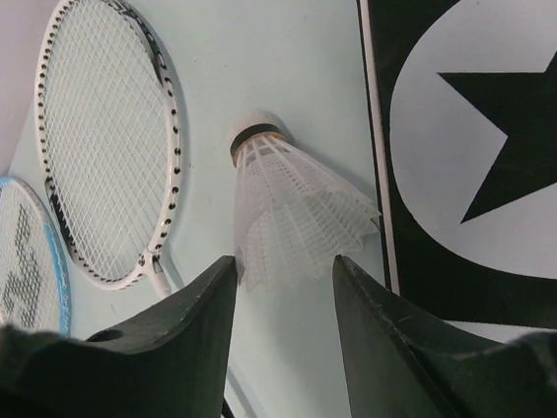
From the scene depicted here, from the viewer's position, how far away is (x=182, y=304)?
3.78 inches

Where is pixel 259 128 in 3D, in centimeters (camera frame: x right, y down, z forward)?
(-0.8, -3.7, 17.8)

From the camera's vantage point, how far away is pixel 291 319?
192 millimetres

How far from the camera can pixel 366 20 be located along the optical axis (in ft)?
0.481

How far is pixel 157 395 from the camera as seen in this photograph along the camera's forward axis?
60mm

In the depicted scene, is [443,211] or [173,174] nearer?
[443,211]

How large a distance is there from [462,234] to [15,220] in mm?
477

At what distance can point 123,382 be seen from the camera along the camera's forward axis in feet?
0.161

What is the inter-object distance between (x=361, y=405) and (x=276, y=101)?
0.143m

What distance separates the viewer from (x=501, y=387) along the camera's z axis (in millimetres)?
38

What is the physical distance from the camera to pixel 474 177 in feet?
0.410

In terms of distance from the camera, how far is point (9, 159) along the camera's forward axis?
450 mm

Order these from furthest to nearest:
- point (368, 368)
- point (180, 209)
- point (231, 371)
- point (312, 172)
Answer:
point (180, 209), point (231, 371), point (312, 172), point (368, 368)

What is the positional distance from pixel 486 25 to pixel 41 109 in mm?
383

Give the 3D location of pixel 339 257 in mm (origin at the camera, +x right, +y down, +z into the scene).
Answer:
(22, 18, 141)

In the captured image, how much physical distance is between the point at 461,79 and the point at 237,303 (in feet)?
0.509

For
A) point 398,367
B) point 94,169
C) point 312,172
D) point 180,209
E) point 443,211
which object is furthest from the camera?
point 94,169

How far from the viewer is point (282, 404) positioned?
197 mm

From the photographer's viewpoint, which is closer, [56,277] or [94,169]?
[94,169]

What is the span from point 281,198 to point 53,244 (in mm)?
303

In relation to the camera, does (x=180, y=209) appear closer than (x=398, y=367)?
No

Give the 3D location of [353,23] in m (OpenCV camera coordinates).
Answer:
(0.032, -0.078, 0.164)

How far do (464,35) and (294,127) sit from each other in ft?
0.269
